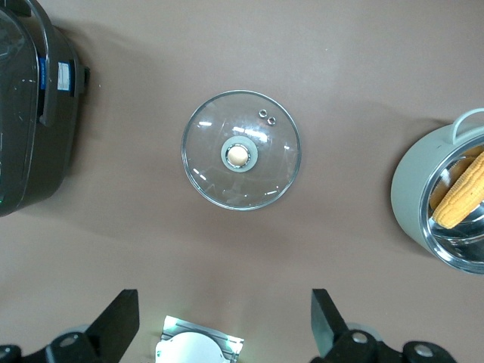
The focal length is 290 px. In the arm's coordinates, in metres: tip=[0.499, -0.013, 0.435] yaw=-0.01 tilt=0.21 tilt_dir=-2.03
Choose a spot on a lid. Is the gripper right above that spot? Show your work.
Lid: pixel (241, 160)
Spot straight below the gripper: (258, 155)
Gap right in the image ≈ -0.029 m
Gap up in the image ≈ 0.001 m
Image right, in the arm's axes = (cos(yaw), sin(yaw)) = (cos(-0.01), sin(-0.01)) = (1.000, -0.010)
Image up, in the arm's axes = (-sin(yaw), cos(yaw)) = (0.010, 1.000)
Move = gap right × image right + gap up × image up = -0.029 × (1.000, -0.010) + 0.001 × (0.010, 1.000) = (-0.029, 0.001) m
New position = tip + move = (0.499, -0.013) + (-0.029, 0.001) = (0.470, -0.012) m
Length of the move = √((-0.029)² + 0.001²) = 0.029 m
Lined up (within 0.02 m)? 0.029 ≥ 0.02, so no
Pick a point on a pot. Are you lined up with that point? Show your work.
Pot: pixel (412, 200)
Spot straight below the gripper: (258, 155)
Gap right in the image ≈ 0.260 m
Gap up in the image ≈ -0.057 m
Image right, in the arm's axes = (cos(yaw), sin(yaw)) = (cos(-0.01), sin(-0.01)) = (1.000, -0.010)
Image up, in the arm's axes = (-sin(yaw), cos(yaw)) = (0.010, 1.000)
Move = gap right × image right + gap up × image up = 0.260 × (1.000, -0.010) + (-0.057) × (0.010, 1.000) = (0.259, -0.060) m
New position = tip + move = (0.499, -0.013) + (0.259, -0.060) = (0.758, -0.073) m
Length of the move = √(0.259² + (-0.060)²) = 0.266 m
Lined up (within 0.02 m)? 0.266 ≥ 0.02, so no
